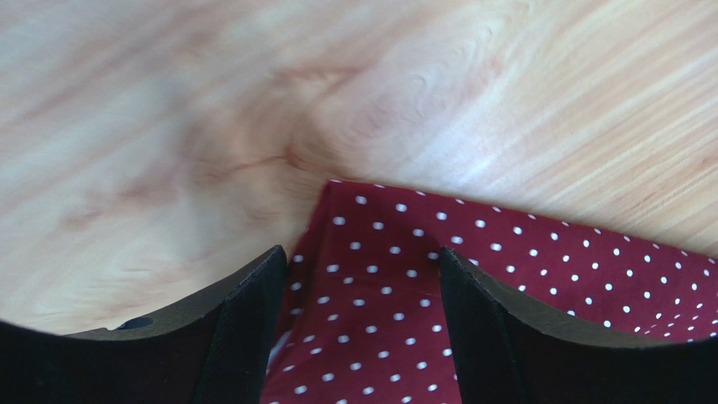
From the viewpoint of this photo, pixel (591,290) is 17.7 centimetres away.
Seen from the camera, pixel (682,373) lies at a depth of 3.9 centimetres.
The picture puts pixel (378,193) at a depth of 14.8 centimetres.
